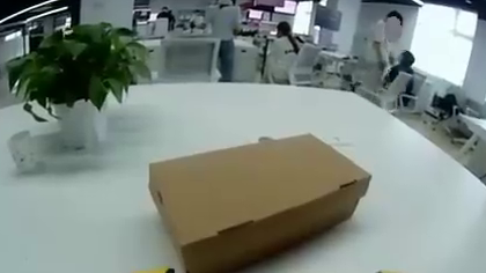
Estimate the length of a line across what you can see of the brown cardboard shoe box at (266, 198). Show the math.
Real size ~ 16.5 cm
Edge pixels: (244, 146), (288, 248)
Size in the image = sqrt((288 - 244)**2 + (248 - 146)**2) = 111 px
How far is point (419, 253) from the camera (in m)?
0.349
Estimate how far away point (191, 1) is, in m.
5.030
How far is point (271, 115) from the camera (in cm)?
77.2
